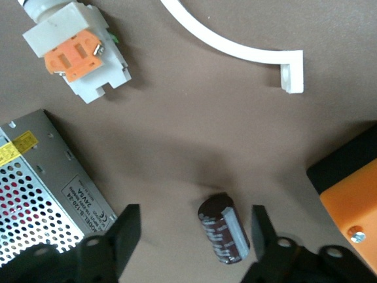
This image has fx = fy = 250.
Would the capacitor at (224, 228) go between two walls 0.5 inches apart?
No
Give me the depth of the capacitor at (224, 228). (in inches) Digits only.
7.1
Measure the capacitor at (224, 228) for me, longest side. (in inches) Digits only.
2.1
